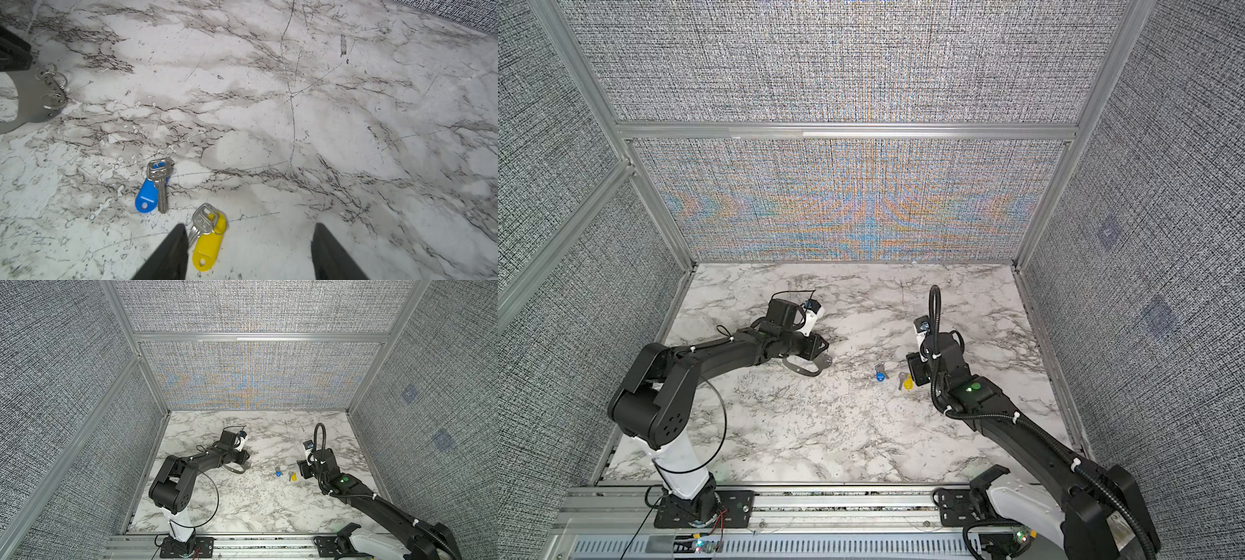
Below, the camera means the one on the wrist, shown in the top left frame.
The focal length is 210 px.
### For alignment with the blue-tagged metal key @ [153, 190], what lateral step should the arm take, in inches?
Left: 3.9 in.

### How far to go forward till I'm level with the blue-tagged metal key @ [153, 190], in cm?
About 10.2 cm.

